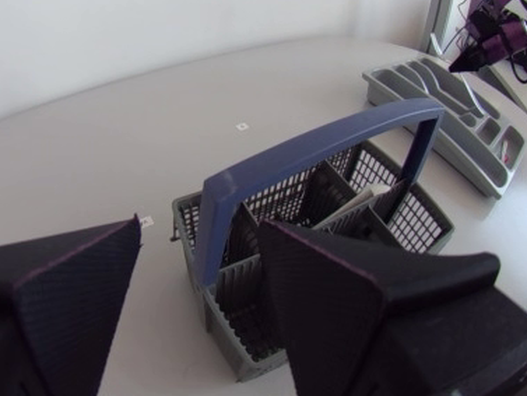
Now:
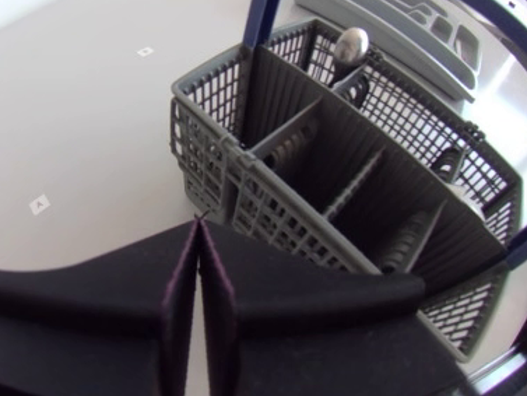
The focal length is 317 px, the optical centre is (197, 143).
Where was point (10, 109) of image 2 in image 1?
[130, 148]
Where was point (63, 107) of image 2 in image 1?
[173, 156]
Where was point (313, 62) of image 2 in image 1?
[358, 156]
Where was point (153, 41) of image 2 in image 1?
[248, 119]
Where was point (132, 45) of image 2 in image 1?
[231, 119]
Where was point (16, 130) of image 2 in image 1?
[133, 165]
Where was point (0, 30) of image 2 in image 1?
[123, 80]
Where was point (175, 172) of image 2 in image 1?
hidden
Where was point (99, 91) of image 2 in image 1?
[203, 151]
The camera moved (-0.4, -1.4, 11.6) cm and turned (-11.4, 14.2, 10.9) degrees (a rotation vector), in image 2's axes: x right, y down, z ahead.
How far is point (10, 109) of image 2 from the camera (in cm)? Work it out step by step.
Same point in image 1: (130, 148)
Lens distortion: too large to triangulate
Depth ≈ 33.3 cm
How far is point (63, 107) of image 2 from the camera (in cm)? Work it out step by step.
Same point in image 1: (173, 156)
Lens distortion: too large to triangulate
Depth ≈ 33.4 cm
